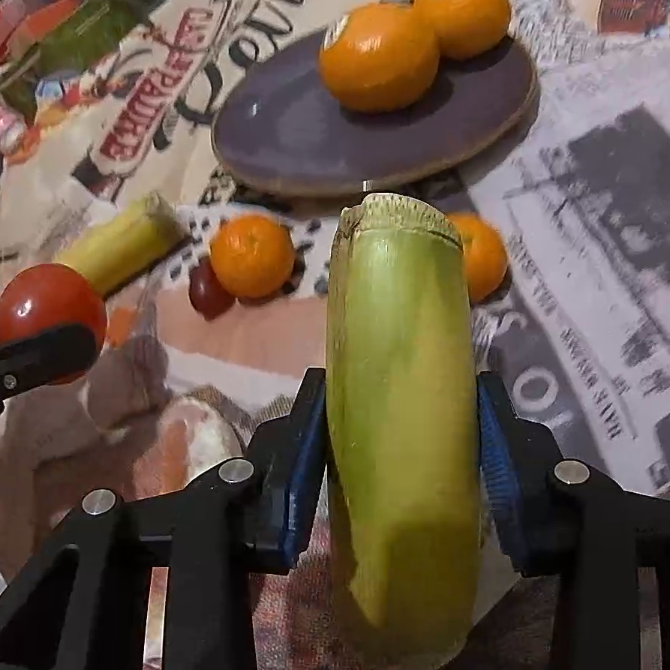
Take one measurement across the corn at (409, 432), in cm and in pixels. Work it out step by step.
Real size ≈ 3.2 cm
Edges: (329, 434), (476, 431)
Size in pixels = √((476 − 329)² + (434 − 431)²) = 147 px
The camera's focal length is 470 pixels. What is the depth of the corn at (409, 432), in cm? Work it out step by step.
Depth = focal length × real size / size in pixels = 470 × 3.2 / 147 = 10.2 cm
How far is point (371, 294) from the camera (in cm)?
10.2
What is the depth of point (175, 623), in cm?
4.2
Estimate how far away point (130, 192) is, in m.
0.294
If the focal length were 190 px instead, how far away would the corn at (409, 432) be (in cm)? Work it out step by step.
Depth = focal length × real size / size in pixels = 190 × 3.2 / 147 = 4.1 cm
